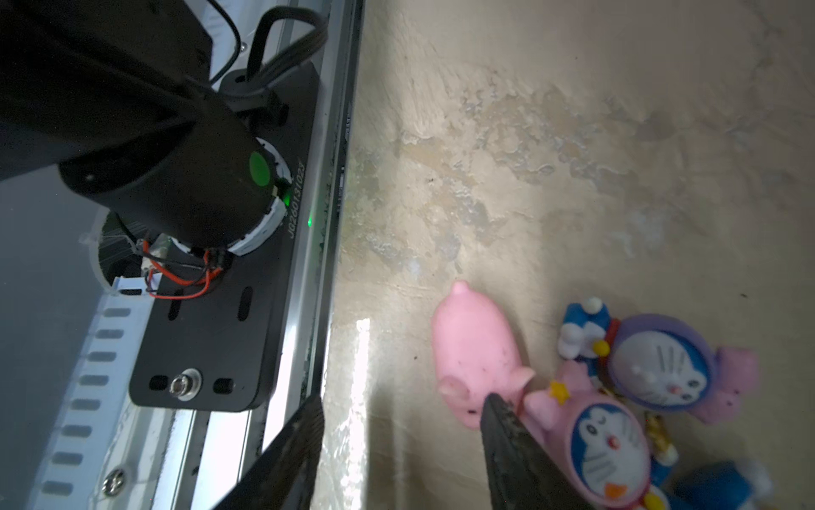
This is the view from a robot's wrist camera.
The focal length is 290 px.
> In the image, going from the pink hood @ 609,445 to the purple hood @ 661,361, is the direction up or down?
Up.
> State whether the fingertips appear to the right or left of the pink hood @ 609,445 in the image.
Left.
> Tell me if the fingertips are on the left or right side of the purple hood @ 661,361 as seen in the image.
Left.
